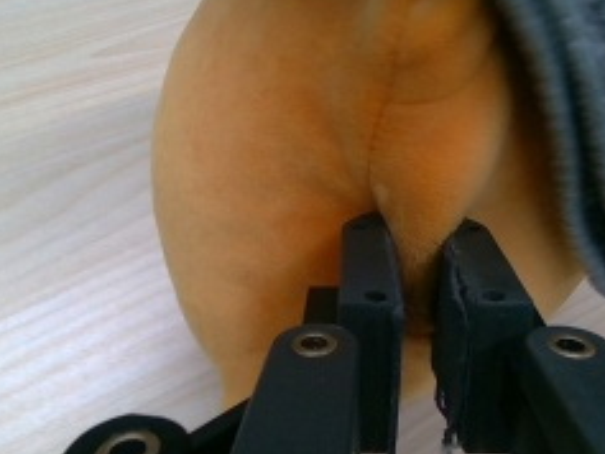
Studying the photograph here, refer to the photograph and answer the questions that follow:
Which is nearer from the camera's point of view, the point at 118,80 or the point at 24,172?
the point at 24,172

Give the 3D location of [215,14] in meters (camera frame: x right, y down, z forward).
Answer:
(-0.017, -0.043, 0.114)

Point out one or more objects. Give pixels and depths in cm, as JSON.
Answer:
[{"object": "orange plush ball", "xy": [333, 105], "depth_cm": 9.5}]

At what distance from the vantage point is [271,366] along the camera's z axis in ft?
0.23

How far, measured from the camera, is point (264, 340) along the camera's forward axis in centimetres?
12.9

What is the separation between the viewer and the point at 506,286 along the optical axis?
0.256ft

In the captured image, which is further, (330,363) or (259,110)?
(259,110)

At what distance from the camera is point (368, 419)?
0.269 ft

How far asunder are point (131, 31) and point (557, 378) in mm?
262

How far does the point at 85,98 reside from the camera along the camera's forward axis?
24.7 centimetres

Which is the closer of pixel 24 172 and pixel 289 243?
pixel 289 243

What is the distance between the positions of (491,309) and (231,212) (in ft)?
0.20

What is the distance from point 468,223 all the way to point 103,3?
9.66 inches

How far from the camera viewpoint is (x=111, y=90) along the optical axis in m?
0.25

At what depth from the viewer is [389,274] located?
85 millimetres

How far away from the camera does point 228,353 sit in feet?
0.46

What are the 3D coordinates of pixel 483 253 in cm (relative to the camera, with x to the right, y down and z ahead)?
(3.0, 0.4, 8.9)

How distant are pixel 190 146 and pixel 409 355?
0.06 metres
